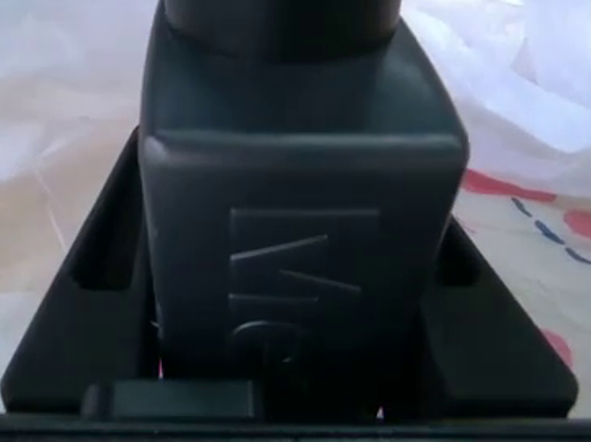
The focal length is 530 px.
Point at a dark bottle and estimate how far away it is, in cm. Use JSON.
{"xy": [306, 139], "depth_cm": 5.6}
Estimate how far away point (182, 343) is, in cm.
7.3
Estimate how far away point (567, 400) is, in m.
0.065
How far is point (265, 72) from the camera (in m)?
0.064
